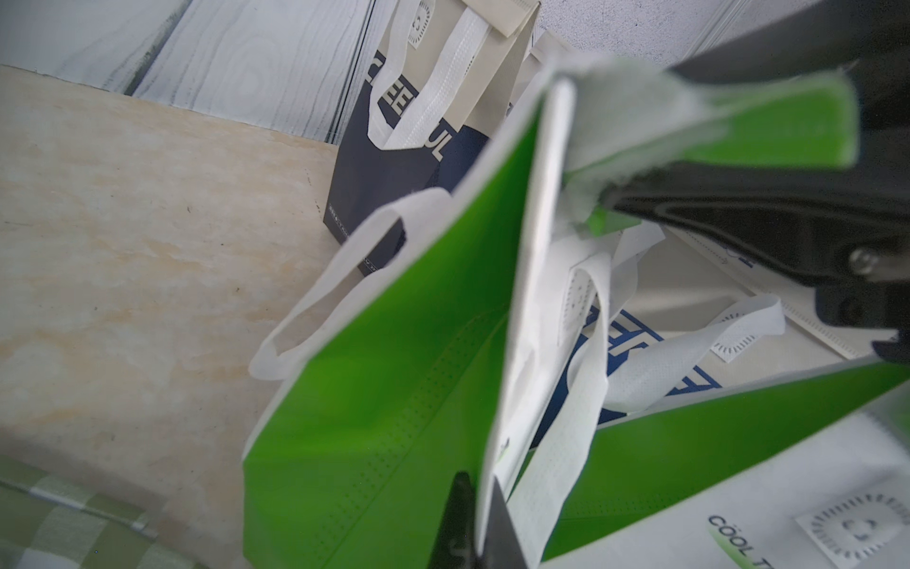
[request] The gripper must shift which way to line up with the navy bag near column 385, row 162, left or right?
[reply] Left
[request] Should the gripper go up or down in the onboard camera view so it's aimed squarely at the navy bag near column 385, row 162?
[reply] Up
[request] Say the depth of the navy bag near column 385, row 162. Roughly is fine. Say it as you would aloud.
[reply] Eleven inches
